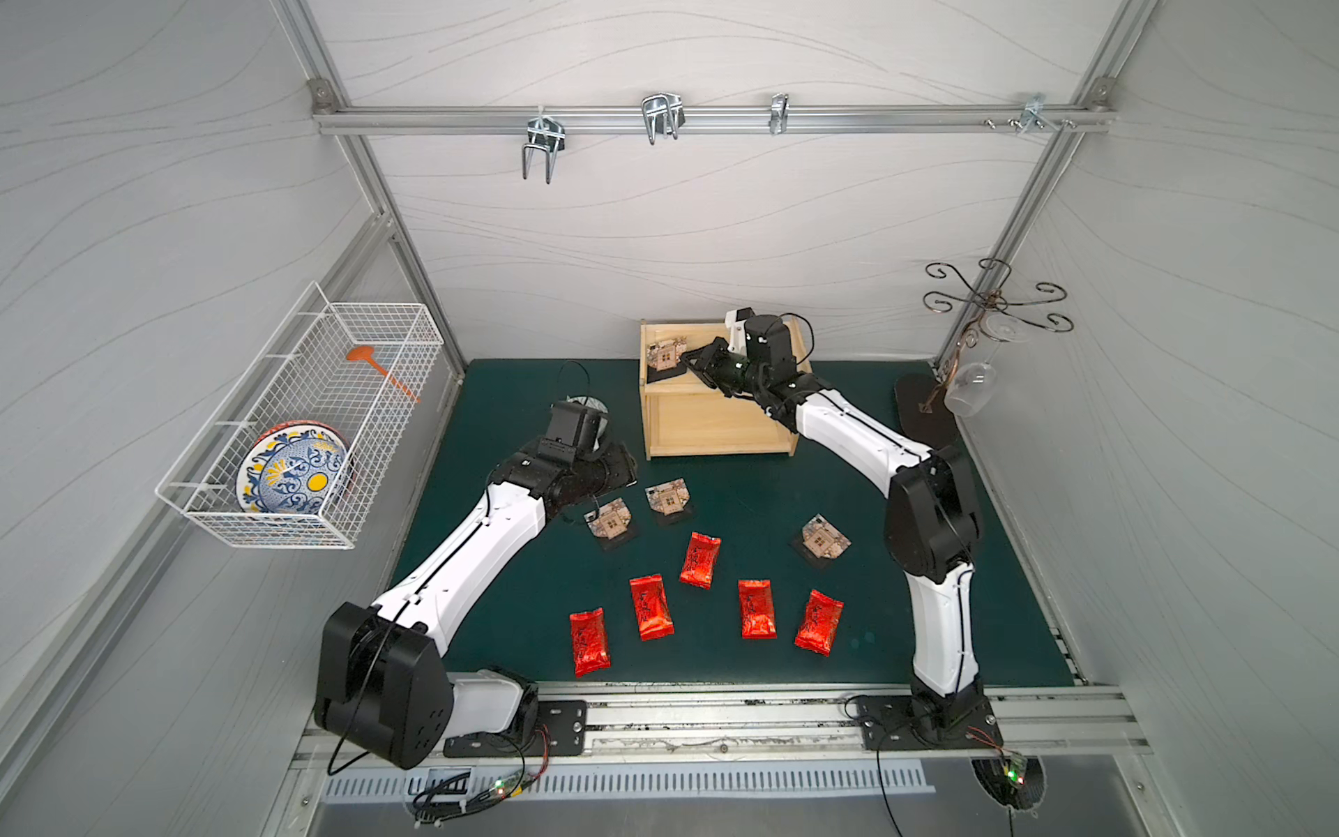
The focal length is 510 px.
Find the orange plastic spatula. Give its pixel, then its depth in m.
(360, 352), 0.799 m
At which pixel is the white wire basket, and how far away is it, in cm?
(351, 379), 77.4 cm
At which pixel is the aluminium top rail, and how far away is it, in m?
(357, 123), 0.805 m
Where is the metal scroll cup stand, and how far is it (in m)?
(938, 302), 0.877 m
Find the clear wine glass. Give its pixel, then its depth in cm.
(970, 378), 91.8 cm
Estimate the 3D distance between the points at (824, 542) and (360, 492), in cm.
74.1
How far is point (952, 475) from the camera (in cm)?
55.3
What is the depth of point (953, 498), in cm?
56.1
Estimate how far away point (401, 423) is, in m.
0.708
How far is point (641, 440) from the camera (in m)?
1.005
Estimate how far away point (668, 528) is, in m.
0.969
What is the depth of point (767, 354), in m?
0.729
